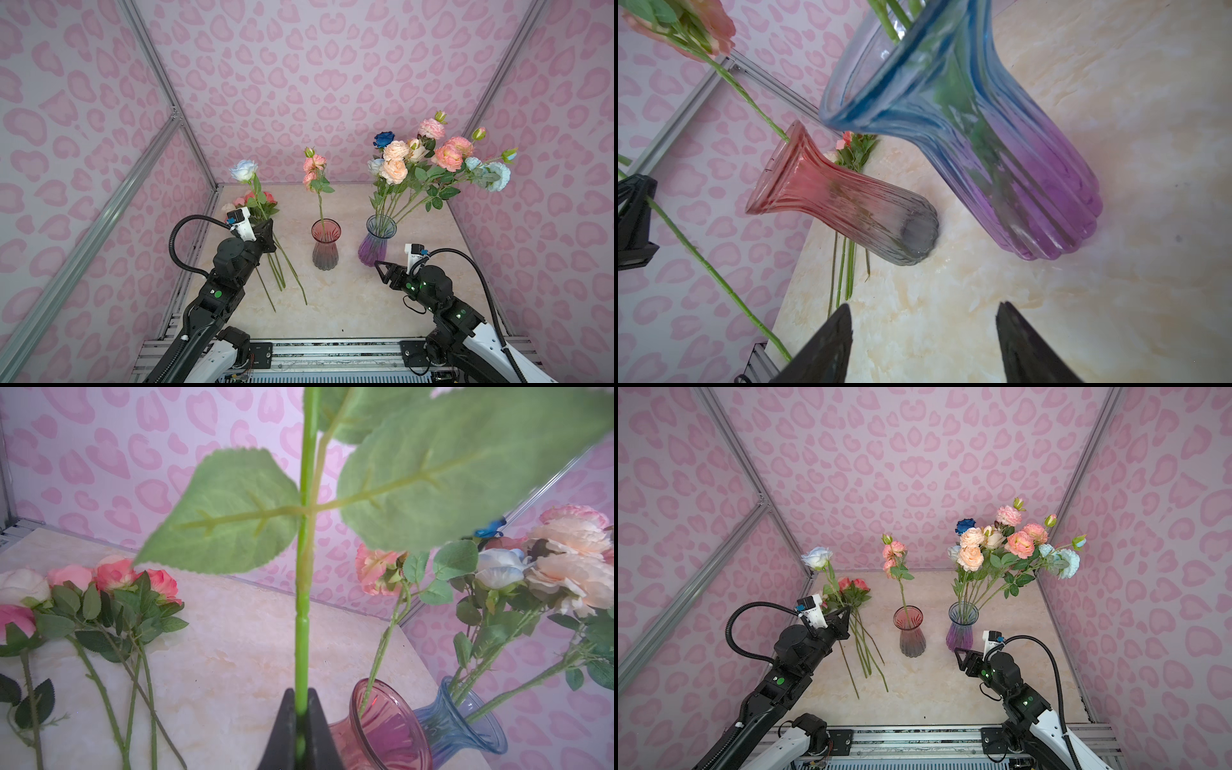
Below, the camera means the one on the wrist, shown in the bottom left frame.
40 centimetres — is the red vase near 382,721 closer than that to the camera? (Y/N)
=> Y
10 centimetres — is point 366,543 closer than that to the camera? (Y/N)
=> Y
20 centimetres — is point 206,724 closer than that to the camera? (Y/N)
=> N
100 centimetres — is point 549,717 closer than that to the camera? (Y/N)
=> Y
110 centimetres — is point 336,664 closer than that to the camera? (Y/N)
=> Y
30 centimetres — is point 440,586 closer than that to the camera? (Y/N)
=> Y
